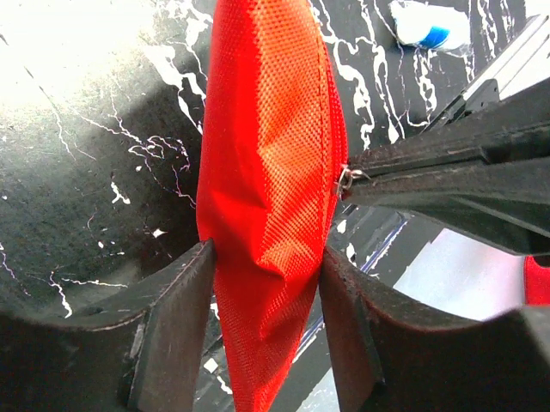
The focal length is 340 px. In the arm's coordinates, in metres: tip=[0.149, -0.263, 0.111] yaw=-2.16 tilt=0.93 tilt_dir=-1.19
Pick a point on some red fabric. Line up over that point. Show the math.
Red fabric: pixel (276, 150)
Where the gripper would land: (180, 220)
Error right in the image ≈ -0.021 m, ignoring height (the point only appears right of the landing spot because of the viewpoint)
Error up in the image ≈ 0.042 m
Image right, in the arm's axes = (cos(yaw), sin(yaw)) = (cos(-2.16), sin(-2.16)) = (-0.556, -0.831)
Image up, in the arm's axes = (-sin(yaw), cos(yaw)) = (0.831, -0.556)
Move = error right · image right + error up · image up = -0.021 · (-0.556, -0.831) + 0.042 · (0.831, -0.556) = (0.047, -0.006) m
New position = tip + move = (0.149, -0.263) + (0.047, -0.006) = (0.196, -0.269) m
Distance to move = √(0.047² + (-0.006)²) = 0.047 m
Lined up before moving (within 0.02 m)? 0.047 ≥ 0.02, so no
